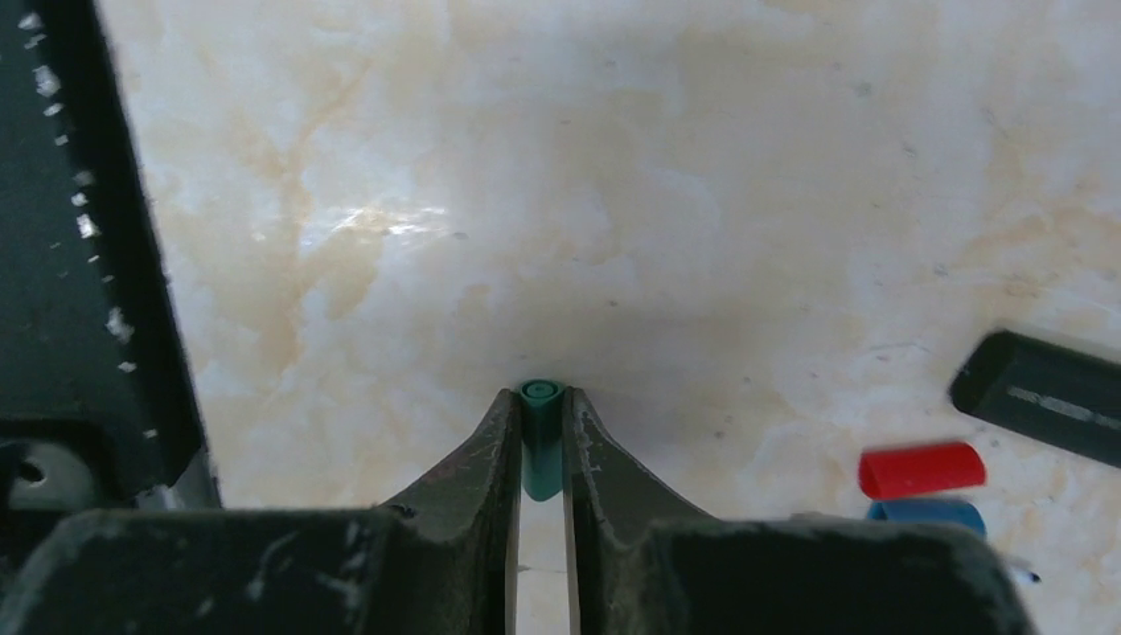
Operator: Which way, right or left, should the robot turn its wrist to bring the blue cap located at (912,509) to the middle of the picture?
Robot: right
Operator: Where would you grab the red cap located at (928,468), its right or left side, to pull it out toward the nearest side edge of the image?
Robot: right
